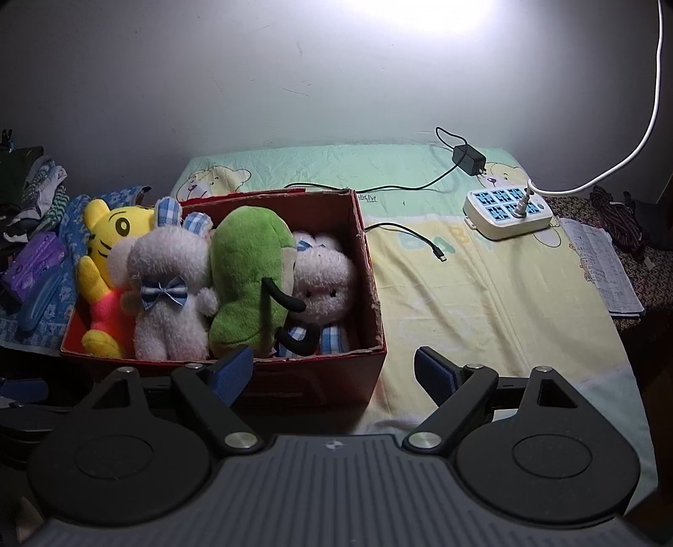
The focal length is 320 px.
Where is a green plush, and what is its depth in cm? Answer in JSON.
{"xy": [253, 251], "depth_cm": 23.1}
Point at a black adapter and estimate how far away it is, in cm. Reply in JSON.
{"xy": [473, 162], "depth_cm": 55.4}
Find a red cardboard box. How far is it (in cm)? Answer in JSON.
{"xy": [344, 378], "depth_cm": 24.3}
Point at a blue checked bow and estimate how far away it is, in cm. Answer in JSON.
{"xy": [150, 289], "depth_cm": 22.0}
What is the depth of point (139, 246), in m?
0.22
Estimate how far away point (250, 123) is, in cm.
60.0
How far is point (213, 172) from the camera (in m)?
0.58
